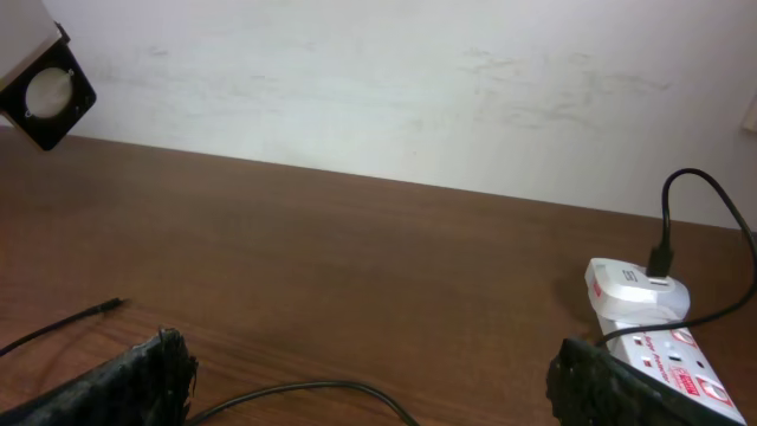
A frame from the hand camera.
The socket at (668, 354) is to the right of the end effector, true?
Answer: Yes.
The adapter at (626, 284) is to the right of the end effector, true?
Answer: Yes.
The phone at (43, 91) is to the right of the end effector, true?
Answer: No.
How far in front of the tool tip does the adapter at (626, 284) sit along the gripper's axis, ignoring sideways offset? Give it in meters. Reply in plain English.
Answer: The forward offset of the adapter at (626, 284) from the gripper's fingertips along the tool axis is 0.200 m.
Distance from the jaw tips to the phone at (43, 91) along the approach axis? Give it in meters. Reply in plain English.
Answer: The remaining forward travel before the fingers are even with the phone at (43, 91) is 0.241 m.
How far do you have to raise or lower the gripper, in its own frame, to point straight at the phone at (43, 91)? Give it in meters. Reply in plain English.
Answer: The up/down offset of the phone at (43, 91) from the tool axis, in the tool frame, is 0.032 m up.
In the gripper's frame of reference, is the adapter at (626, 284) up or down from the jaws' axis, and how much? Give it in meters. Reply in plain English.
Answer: The up/down move of the end effector in its own frame that lines it up with the adapter at (626, 284) is 0.120 m down.
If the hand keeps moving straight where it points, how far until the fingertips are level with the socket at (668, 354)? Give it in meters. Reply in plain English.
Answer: Measured along the approach axis, the fingertips are short of the socket at (668, 354) by 0.155 m.
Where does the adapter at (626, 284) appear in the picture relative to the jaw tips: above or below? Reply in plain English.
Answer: In the picture, the adapter at (626, 284) is above the jaw tips.
